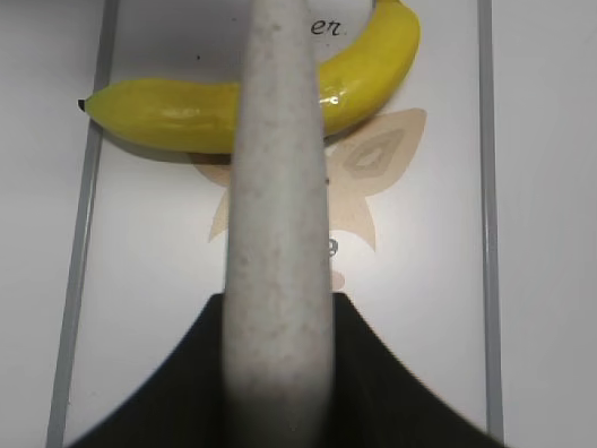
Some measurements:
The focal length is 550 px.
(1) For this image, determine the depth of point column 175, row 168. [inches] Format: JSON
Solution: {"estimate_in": 11.8}
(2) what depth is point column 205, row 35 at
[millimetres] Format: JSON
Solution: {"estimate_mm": 318}
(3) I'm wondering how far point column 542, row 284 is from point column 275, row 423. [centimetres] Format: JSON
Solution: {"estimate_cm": 25.1}
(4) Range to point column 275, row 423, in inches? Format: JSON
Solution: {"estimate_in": 3.4}
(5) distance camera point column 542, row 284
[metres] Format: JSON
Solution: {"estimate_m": 0.299}
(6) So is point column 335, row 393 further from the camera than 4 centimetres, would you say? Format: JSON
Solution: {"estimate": true}
